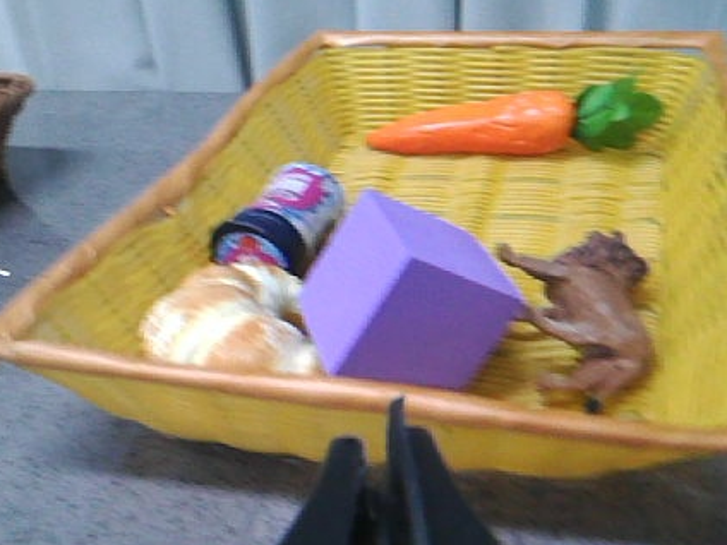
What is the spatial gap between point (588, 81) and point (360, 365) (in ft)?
1.10

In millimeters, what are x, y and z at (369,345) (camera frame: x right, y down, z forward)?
(2, 27, 318)

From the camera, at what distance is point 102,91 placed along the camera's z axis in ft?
2.63

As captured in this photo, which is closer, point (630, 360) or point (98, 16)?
point (630, 360)

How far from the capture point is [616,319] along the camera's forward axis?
0.36 m

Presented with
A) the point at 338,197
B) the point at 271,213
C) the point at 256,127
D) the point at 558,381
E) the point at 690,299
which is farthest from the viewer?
the point at 256,127

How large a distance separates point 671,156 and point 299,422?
1.095ft

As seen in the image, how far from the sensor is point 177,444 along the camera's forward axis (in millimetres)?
358

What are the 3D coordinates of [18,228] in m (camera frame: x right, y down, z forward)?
(-0.224, -0.028, 0.552)

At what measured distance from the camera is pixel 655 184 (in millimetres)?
513

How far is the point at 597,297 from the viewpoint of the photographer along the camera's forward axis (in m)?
0.37

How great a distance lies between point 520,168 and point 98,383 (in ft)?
1.07

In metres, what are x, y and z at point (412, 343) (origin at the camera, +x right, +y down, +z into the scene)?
(0.019, 0.027, 0.323)

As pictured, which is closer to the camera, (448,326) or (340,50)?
(448,326)

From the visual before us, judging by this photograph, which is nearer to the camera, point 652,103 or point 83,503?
point 83,503

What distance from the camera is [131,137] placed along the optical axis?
0.69 meters

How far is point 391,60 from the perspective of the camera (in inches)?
23.46

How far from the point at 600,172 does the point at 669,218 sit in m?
0.07

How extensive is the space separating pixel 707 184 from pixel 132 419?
29.9 cm

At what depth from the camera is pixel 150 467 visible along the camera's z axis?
348 mm

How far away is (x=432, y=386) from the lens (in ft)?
1.11

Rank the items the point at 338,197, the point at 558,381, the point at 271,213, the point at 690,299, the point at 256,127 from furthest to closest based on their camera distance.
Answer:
the point at 256,127
the point at 338,197
the point at 271,213
the point at 690,299
the point at 558,381

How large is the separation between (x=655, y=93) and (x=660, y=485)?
1.054 ft
